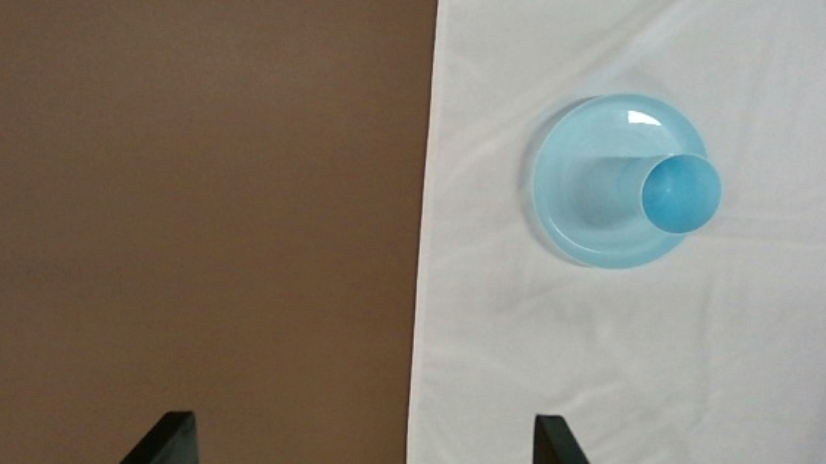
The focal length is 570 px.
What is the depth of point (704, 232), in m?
0.614
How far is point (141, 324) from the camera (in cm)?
66.7
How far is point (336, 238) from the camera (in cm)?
63.6
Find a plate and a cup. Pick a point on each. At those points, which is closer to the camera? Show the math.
Plate: at (581, 188), depth ≈ 60.8 cm
Cup: at (681, 191), depth ≈ 54.7 cm
Depths: 54.7 < 60.8
Answer: cup
